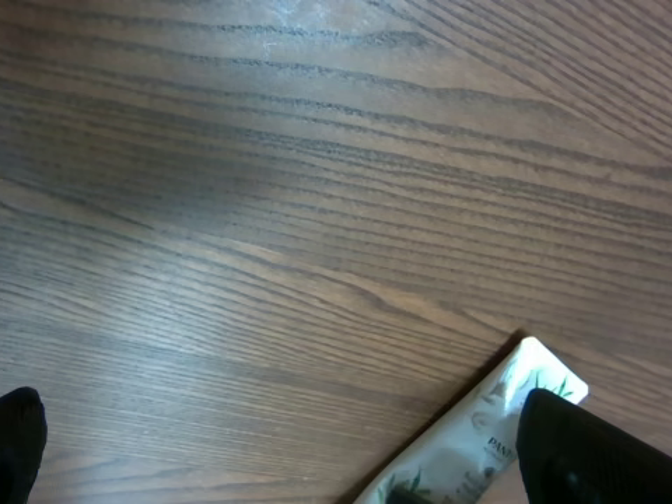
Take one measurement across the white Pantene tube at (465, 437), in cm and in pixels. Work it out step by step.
Actual size ≈ 5.5 cm
Edges: (444, 415), (498, 472)
Size in pixels = √((498 − 444)² + (472 − 415)²) = 79 px
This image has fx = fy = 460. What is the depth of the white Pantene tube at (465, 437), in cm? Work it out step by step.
Depth = focal length × actual size / size in pixels = 460 × 5.5 / 79 = 32.0 cm
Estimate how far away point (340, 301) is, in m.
0.258
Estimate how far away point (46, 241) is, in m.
0.211
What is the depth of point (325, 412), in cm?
29.8
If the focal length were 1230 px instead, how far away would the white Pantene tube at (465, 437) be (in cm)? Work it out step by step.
Depth = focal length × actual size / size in pixels = 1230 × 5.5 / 79 = 85.6 cm
